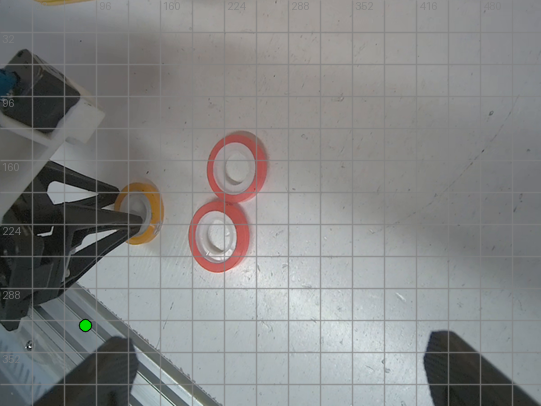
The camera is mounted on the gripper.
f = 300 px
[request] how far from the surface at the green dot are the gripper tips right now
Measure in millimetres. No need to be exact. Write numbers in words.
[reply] two hundred eighty millimetres
